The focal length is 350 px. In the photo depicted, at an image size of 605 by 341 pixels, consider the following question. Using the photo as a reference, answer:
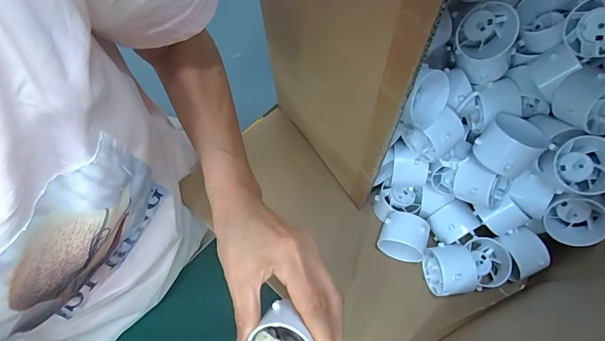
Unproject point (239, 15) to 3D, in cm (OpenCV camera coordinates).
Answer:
(-12.5, -30.8, 70.4)

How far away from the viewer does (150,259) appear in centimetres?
35.3

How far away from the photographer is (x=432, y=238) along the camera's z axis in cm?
41.1

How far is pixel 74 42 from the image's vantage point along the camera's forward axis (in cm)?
17.5

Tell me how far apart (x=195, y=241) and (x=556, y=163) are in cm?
39.0

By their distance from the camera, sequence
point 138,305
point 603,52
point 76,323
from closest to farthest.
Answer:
1. point 603,52
2. point 76,323
3. point 138,305

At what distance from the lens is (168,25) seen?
0.249 m

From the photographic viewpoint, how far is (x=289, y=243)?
23.7 cm

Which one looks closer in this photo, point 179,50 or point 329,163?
point 179,50

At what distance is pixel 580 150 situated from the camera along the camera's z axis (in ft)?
1.032

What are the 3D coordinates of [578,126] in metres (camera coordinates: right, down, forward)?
(0.234, -0.037, 0.300)

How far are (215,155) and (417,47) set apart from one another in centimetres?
17.9

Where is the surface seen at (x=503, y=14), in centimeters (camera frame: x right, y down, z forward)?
(17.4, -13.5, 30.7)

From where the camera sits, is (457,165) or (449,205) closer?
(457,165)

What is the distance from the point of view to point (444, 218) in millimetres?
386

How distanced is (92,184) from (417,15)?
0.201m

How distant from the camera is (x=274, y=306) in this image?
248 millimetres

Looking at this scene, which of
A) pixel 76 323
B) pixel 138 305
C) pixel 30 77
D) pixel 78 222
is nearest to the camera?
pixel 30 77

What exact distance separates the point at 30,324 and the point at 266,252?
17.1 cm

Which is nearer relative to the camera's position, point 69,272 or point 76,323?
point 69,272

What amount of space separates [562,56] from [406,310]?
0.954 feet

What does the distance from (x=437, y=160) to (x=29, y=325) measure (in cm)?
35.9

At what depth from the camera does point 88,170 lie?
198 mm
